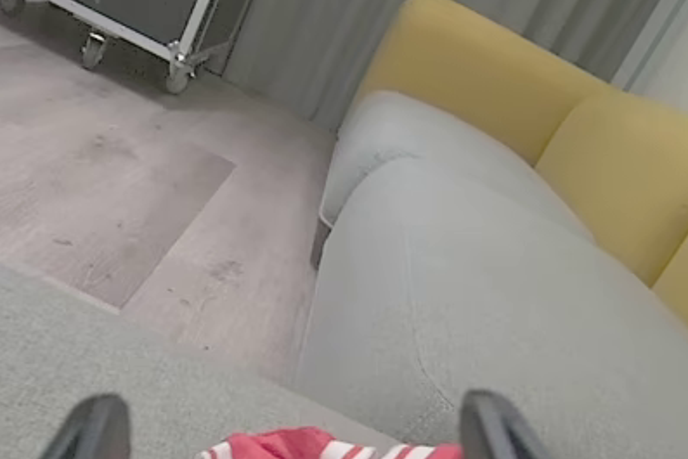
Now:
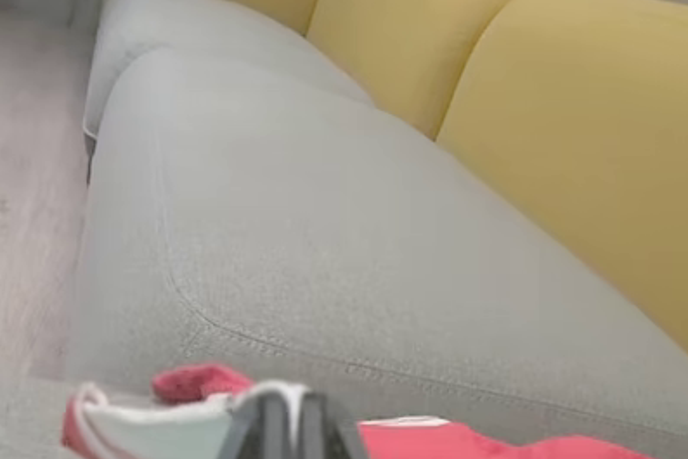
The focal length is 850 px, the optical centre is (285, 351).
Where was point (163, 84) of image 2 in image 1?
[412, 191]
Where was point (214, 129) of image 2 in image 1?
[458, 239]
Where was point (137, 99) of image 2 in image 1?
[387, 200]
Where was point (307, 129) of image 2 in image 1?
[539, 255]
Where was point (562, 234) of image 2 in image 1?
out of view
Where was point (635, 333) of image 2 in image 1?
out of view
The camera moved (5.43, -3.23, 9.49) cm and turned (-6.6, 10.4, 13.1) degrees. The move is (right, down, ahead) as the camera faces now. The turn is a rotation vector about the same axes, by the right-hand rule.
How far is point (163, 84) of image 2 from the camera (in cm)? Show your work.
Match in image 1: (412, 191)
Lens distortion: small
With the camera's turn undone = (412, 191) rotated by (6.6, -10.4, -13.1) degrees = (208, 81)
Shift in x = 208 - 163 = 45 px
Pixels from centre = 208 - 285 = -77 px
Depth = (focal length · move right - pixels from centre · move ahead) / shift = (850 · 5.43 - (-77) · 9.49) / 45 = (4615.5 - (-730.73)) / 45 = 5346.23 / 45 = 118.8 cm
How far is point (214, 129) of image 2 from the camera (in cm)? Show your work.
Match in image 1: (458, 239)
Lens distortion: small
With the camera's turn undone = (458, 239) rotated by (6.6, -10.4, -13.1) degrees = (264, 122)
Shift in x = 264 - 214 = 50 px
Pixels from centre = 264 - 285 = -21 px
Depth = (focal length · move right - pixels from centre · move ahead) / shift = (850 · 5.43 - (-21) · 9.49) / 50 = (4615.5 - (-199.29)) / 50 = 4814.79 / 50 = 96.3 cm
